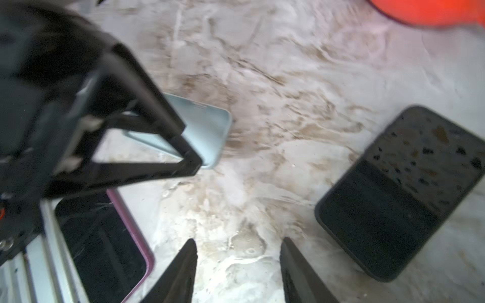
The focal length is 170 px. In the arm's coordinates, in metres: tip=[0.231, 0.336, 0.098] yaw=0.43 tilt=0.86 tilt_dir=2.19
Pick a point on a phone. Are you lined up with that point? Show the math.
Phone: pixel (416, 172)
Going straight down, the gripper lands at: (255, 235)
Error right in the image ~ 0.150 m
Error up in the image ~ 0.050 m
Image right, in the arm's axes = (cos(yaw), sin(yaw)) = (cos(0.43), sin(0.43)) = (0.909, 0.417)
Image up, in the arm's axes = (-sin(yaw), cos(yaw)) = (-0.417, 0.909)
Move = error right * image right + error up * image up = 0.150 * (0.909, 0.417) + 0.050 * (-0.417, 0.909) = (0.115, 0.108) m
Goal = tip + move = (0.231, 0.336) + (0.115, 0.108) = (0.346, 0.444) m
Length of the move = sqrt(0.115**2 + 0.108**2) = 0.158 m
Lined up (within 0.02 m)? 0.158 >= 0.02, so no
